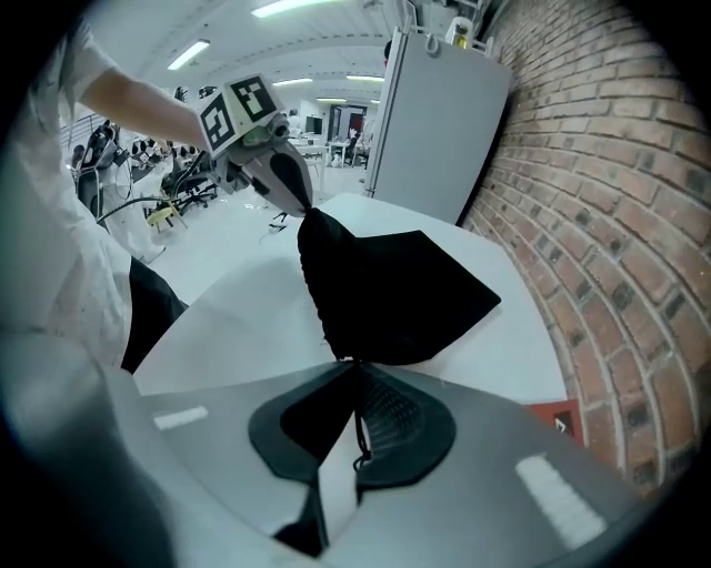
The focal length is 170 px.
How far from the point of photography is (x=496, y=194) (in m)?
0.564

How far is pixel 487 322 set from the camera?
0.230 meters

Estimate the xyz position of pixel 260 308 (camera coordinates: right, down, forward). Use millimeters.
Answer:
(-120, 34, 188)

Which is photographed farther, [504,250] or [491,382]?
[504,250]

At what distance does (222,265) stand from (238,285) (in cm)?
150.3

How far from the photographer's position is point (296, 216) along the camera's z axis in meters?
0.221

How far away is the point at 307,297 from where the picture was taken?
21.2cm

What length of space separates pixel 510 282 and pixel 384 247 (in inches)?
13.21

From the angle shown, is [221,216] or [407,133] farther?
[221,216]

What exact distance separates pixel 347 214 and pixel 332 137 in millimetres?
5603

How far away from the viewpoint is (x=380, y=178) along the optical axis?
0.782 metres

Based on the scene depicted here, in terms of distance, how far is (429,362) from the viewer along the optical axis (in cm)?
17.3

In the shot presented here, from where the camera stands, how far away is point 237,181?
187mm

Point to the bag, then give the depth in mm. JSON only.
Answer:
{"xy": [394, 292], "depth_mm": 235}

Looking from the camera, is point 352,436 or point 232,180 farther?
point 232,180

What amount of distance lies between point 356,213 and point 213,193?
138.61 inches

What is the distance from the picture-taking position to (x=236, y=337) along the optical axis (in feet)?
0.513

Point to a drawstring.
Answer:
(359, 432)

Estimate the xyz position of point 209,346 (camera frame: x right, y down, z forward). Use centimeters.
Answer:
(-16.3, 7.2, 14.1)
